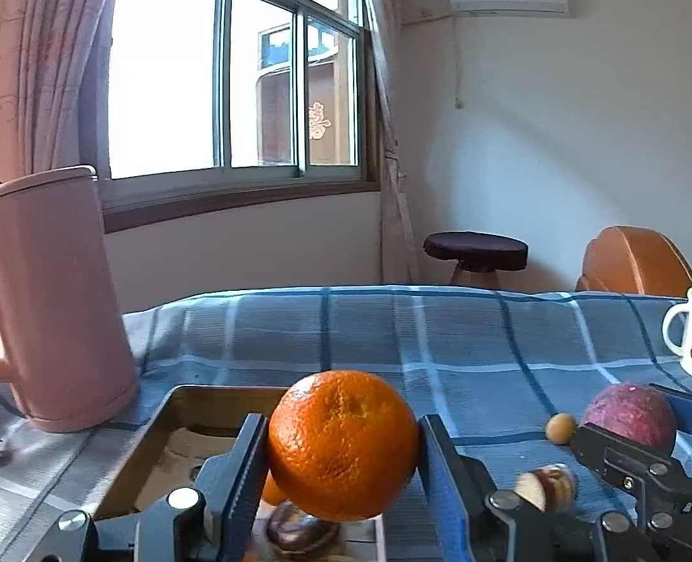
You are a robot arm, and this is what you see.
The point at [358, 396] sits 4.2 in from the camera.
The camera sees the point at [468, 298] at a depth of 17.5 in.
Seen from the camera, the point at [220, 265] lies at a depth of 55.9 in.
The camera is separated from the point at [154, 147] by 47.2 in.
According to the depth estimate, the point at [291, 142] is 73.9 in from the camera.
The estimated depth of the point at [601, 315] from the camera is 16.6 in.
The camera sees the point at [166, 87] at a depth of 46.7 in.
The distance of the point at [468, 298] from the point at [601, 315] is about 7.3 in.
